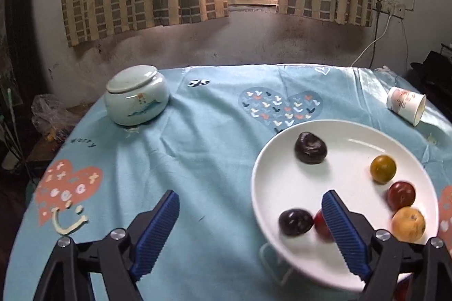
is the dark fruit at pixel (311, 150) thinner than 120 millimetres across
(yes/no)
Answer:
Yes
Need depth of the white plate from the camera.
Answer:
Close to 259 millimetres.
